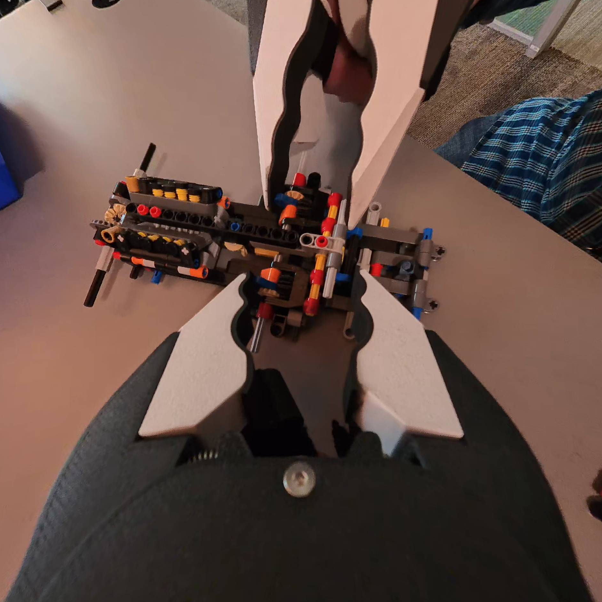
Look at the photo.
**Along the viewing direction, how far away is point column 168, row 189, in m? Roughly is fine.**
0.15 m.

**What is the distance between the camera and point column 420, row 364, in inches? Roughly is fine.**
3 in.

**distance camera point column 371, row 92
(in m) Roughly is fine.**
0.11 m.

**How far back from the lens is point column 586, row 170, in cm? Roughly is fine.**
18 cm.

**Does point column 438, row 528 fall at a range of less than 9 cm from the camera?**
Yes.

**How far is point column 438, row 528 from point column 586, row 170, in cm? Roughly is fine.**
25 cm.

